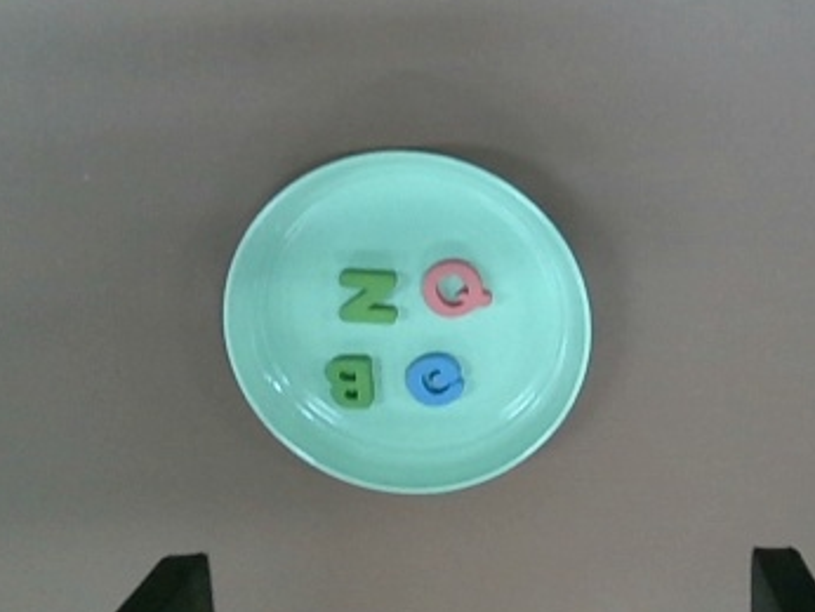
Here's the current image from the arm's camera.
Ignoring left-right and up-down, how far ahead of the fingers along the gripper's pointing direction is the green letter seen at [366, 307]? In cm, please. 34.4 centimetres
The gripper needs to line up with the green letter seen at [366, 307]; what side-to-side move does that take? In cm, please. Left 8.4 centimetres
